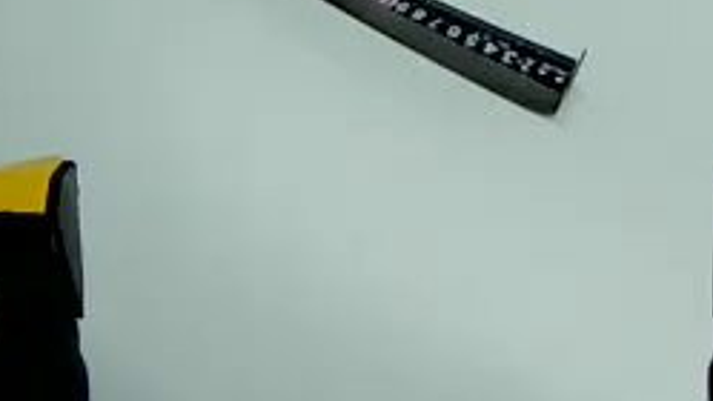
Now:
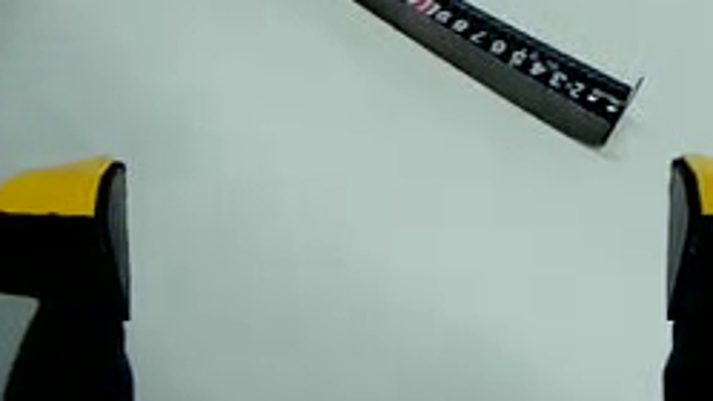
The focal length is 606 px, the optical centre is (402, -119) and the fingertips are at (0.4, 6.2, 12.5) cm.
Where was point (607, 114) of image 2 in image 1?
[555, 85]
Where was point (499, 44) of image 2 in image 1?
[455, 29]
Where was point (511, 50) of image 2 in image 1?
[465, 33]
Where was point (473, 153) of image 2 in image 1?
[435, 128]
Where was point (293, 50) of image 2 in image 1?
[266, 46]
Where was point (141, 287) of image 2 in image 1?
[96, 288]
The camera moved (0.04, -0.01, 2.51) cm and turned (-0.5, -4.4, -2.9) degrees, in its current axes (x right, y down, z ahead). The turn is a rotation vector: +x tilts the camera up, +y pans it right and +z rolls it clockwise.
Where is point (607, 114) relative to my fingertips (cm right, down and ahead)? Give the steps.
Match in image 1: (555, 85)
Lens distortion: too large to triangulate
Depth by eye ≈ 22.1 cm
Right of the camera ≈ 8.2 cm
Down from the camera ≈ 9.4 cm
From the fingertips = (right, down, depth) - fingertips = (8.2, 9.4, 22.1) - (0.4, 6.2, 12.5) = (7.8, 3.2, 9.6) cm
Would closing now pinch that exact spot? no
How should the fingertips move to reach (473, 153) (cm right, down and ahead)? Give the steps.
Match in image 1: (435, 128)
Lens distortion: too large to triangulate
Depth by eye ≈ 22.1 cm
Right of the camera ≈ 2.8 cm
Down from the camera ≈ 10.7 cm
From the fingertips = (right, down, depth) - fingertips = (2.8, 10.7, 22.1) - (0.4, 6.2, 12.5) = (2.4, 4.5, 9.6) cm
Would closing now pinch that exact spot? no
